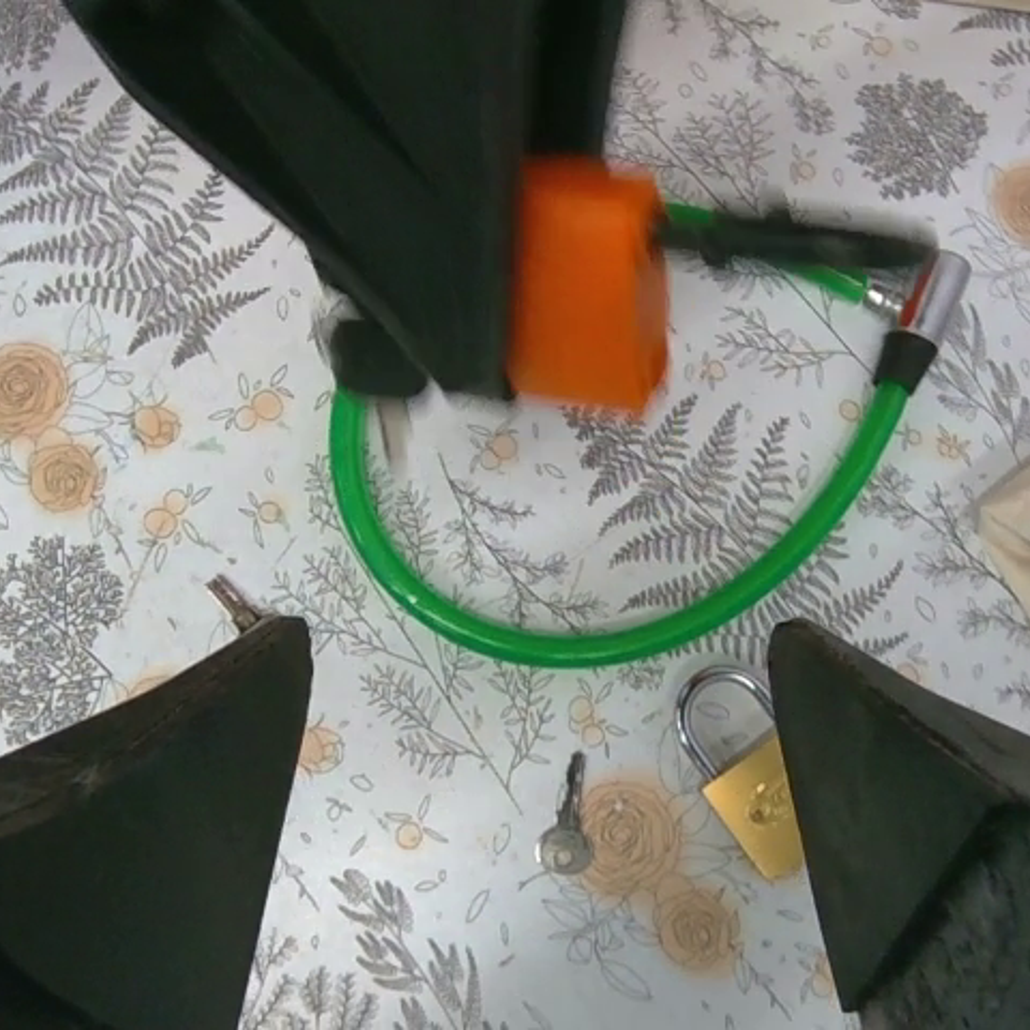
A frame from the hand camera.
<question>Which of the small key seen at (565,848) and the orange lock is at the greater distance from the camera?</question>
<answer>small key</answer>
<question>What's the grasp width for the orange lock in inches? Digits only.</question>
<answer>1.0</answer>
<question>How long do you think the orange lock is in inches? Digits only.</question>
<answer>1.5</answer>
